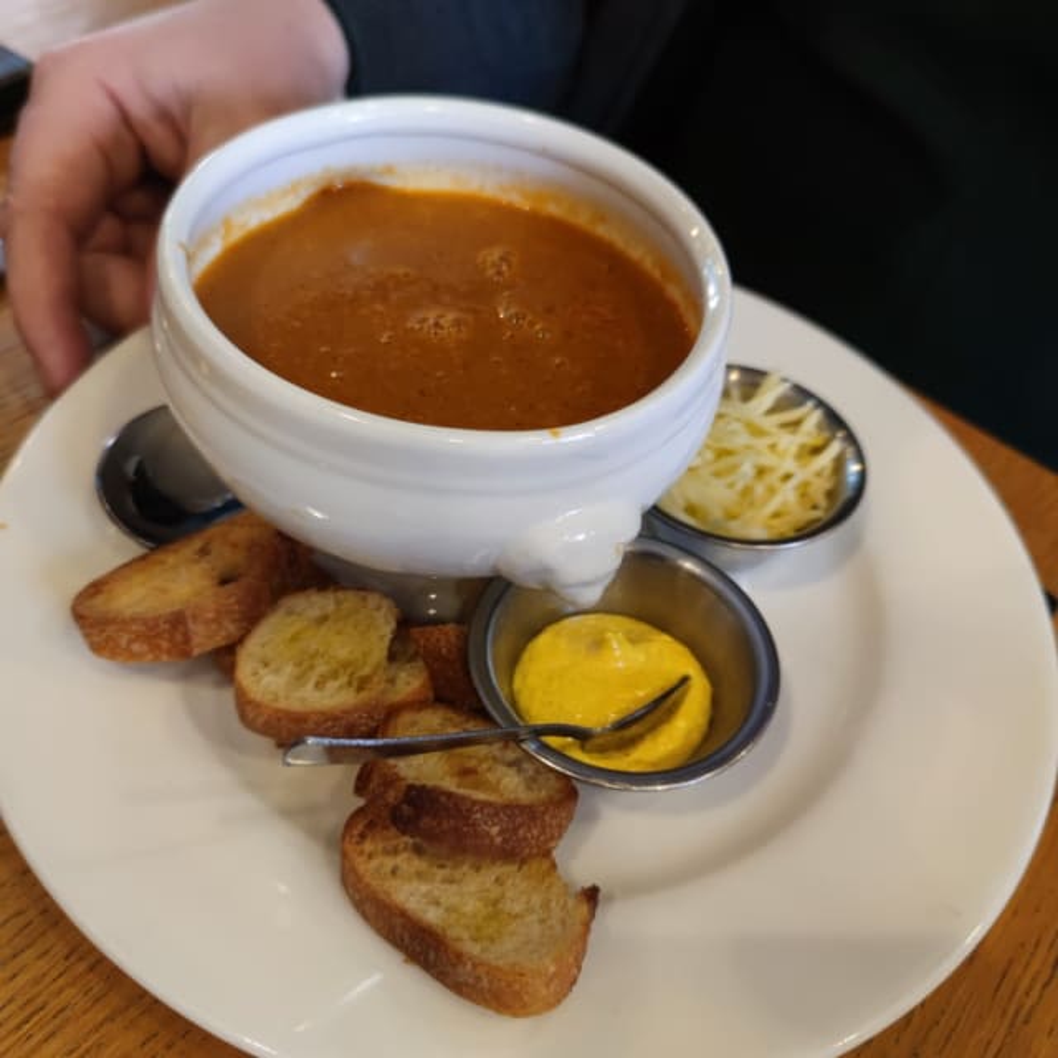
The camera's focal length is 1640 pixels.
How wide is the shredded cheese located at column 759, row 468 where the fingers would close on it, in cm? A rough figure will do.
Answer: 5
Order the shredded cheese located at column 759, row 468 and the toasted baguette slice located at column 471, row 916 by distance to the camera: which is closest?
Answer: toasted baguette slice
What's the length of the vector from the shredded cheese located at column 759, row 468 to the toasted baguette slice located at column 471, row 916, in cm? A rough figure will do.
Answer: 19
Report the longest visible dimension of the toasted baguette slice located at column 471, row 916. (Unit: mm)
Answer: 58
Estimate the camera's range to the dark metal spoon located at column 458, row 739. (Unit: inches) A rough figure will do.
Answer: 15
